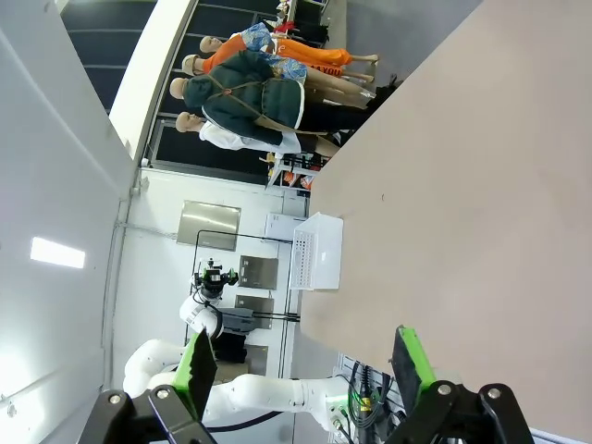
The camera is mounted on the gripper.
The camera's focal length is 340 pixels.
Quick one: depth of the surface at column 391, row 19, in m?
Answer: 2.5 m
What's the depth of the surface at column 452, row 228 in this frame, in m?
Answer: 0.5 m
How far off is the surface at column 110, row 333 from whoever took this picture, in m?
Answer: 3.5 m
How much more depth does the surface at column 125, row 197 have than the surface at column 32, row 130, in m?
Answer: 2.2 m
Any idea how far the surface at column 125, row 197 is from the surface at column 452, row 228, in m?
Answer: 4.1 m
